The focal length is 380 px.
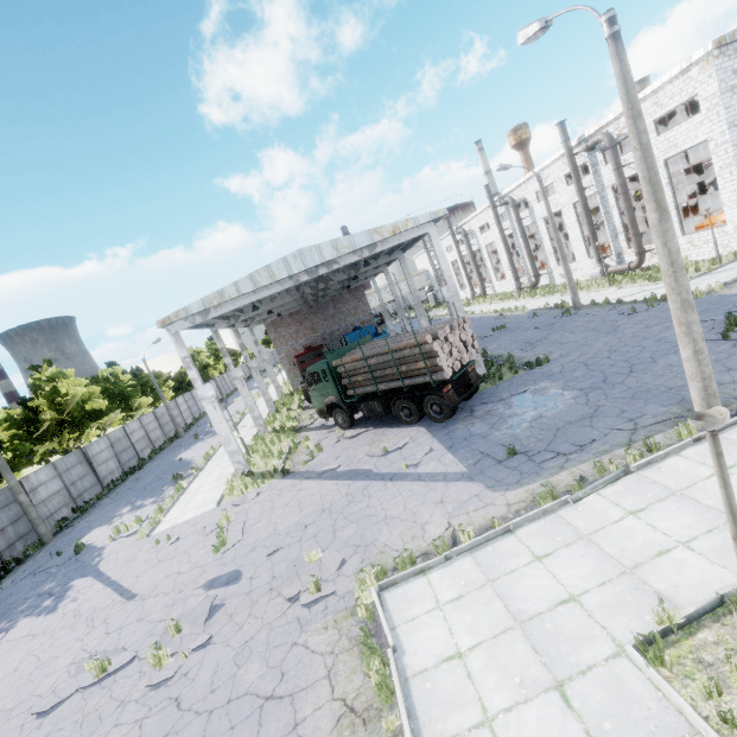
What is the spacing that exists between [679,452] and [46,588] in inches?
848

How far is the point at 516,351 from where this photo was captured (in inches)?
829

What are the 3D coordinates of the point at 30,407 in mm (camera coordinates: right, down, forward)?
(-26167, 3034, 29360)

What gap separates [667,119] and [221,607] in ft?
161

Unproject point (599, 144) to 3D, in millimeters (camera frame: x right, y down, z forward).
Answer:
(17483, -16955, 28839)

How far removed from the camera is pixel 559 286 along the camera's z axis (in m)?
35.9

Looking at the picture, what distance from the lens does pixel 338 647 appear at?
6816 millimetres

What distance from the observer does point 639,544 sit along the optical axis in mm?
6452

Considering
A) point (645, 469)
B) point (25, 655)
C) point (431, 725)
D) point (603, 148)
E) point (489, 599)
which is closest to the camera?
point (431, 725)

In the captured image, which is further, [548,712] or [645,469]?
[645,469]

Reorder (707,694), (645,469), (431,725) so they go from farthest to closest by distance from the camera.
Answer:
(645,469) → (431,725) → (707,694)

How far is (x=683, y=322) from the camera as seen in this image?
27.9ft

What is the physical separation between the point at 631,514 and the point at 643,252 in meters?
28.0

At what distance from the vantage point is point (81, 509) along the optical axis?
24320 millimetres

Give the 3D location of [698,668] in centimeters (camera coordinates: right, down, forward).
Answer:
(395, 360, 451)

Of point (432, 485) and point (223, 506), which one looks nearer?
point (432, 485)

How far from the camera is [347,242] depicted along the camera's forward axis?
17579 mm

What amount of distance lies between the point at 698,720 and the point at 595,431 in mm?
7181

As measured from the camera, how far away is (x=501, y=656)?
5542 millimetres

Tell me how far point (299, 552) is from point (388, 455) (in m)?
5.07

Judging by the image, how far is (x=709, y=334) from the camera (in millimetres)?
13397

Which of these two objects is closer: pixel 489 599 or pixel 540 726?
pixel 540 726

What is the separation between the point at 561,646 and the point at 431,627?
2068mm
